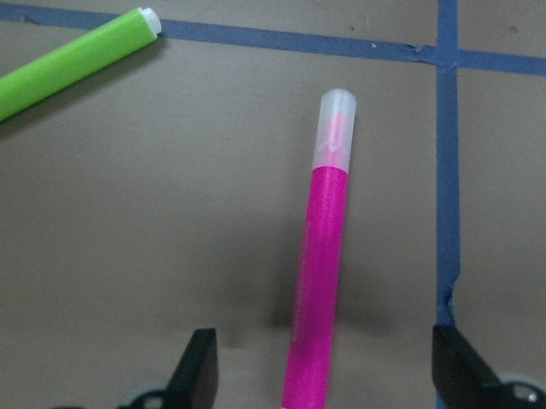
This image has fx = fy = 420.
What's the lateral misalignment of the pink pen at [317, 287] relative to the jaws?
2 millimeters to the left
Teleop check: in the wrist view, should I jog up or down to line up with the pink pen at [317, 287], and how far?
21 millimeters up
